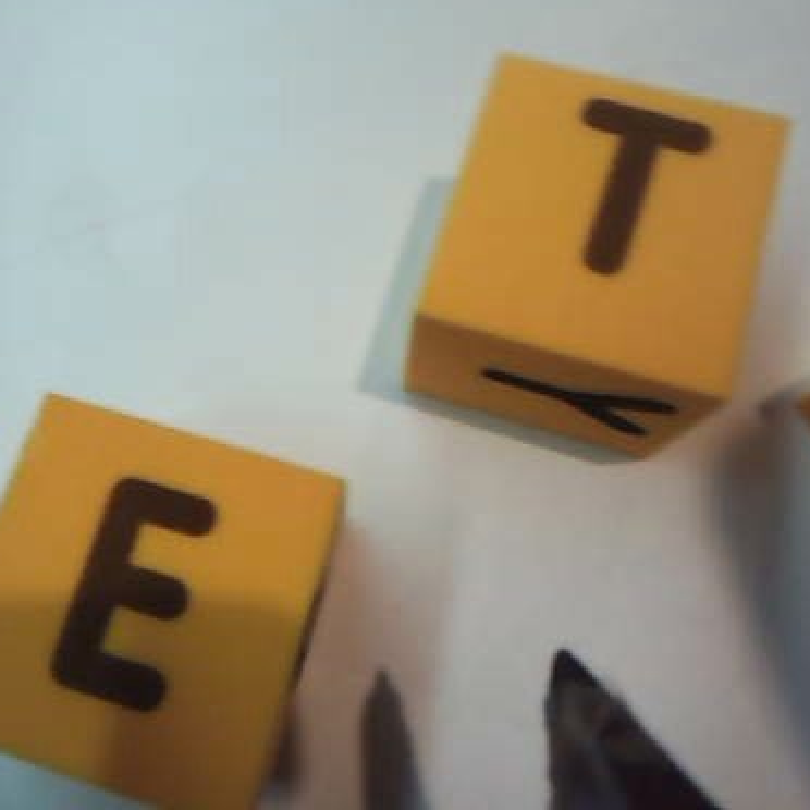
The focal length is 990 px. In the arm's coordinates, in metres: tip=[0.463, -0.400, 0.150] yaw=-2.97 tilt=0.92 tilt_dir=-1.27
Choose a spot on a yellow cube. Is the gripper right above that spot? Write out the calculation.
Yellow cube: at (127, 636)
Going straight down, the gripper lands at: (283, 694)
Offset right in the picture ~ -0.022 m
Offset up in the picture ~ 0.007 m
Picture right, in the arm's axes = (cos(yaw), sin(yaw)) = (cos(-2.97), sin(-2.97)) = (-0.985, -0.171)
Picture up, in the arm's axes = (-sin(yaw), cos(yaw)) = (0.171, -0.985)
Move = offset right * picture right + offset up * picture up = -0.022 * (-0.985, -0.171) + 0.007 * (0.171, -0.985) = (0.023, -0.003) m
Target = tip + move = (0.463, -0.400) + (0.023, -0.003) = (0.486, -0.403) m
Distance to move = sqrt(0.023**2 + (-0.003)**2) = 0.023 m
Lined up (within 0.02 m)? 0.023 >= 0.02, so no
